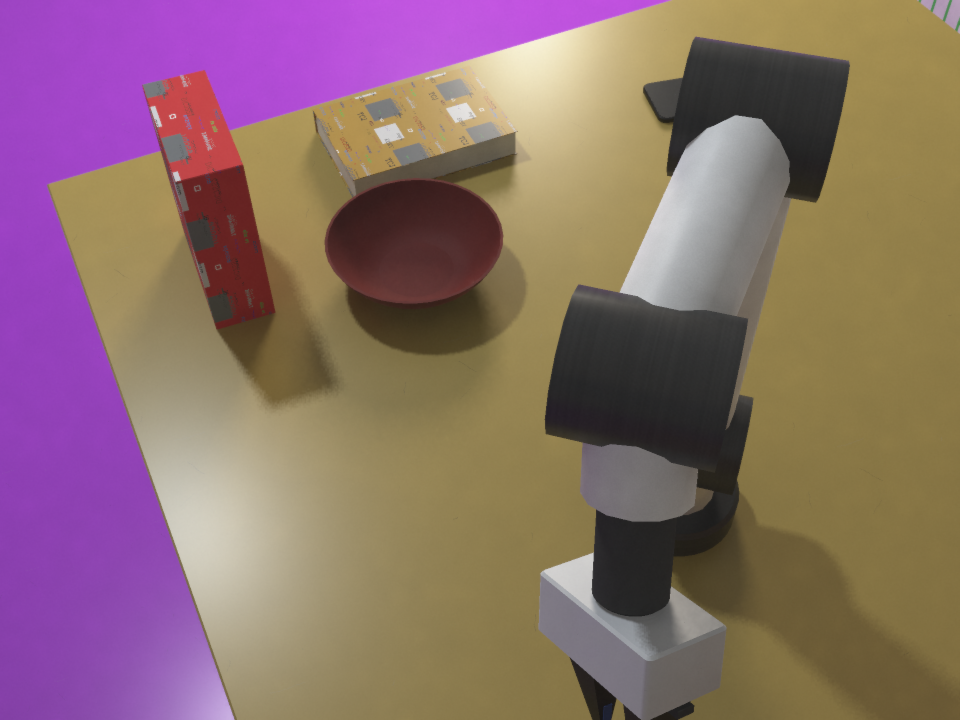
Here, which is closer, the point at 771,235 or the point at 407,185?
the point at 771,235

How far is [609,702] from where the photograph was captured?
2.353ft

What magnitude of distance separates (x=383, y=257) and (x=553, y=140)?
27.7 cm

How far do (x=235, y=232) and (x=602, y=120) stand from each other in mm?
514

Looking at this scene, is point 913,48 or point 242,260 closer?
point 242,260

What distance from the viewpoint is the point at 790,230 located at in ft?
4.20

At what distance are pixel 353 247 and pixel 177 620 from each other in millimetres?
752

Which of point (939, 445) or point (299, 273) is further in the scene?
point (299, 273)

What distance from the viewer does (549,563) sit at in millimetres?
1015

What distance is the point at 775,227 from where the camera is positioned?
0.74m

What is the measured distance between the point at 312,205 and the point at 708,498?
0.58 meters

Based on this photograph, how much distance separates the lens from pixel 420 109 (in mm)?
1368

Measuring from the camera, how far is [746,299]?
78.4 cm

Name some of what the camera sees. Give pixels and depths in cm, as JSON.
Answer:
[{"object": "bowl", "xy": [414, 242], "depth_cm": 126.7}]

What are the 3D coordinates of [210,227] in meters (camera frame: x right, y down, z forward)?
(-0.255, -0.125, 1.092)

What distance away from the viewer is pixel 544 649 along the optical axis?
96.3 centimetres

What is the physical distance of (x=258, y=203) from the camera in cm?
131.7

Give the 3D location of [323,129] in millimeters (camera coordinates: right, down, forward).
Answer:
(-184, -271, 1360)
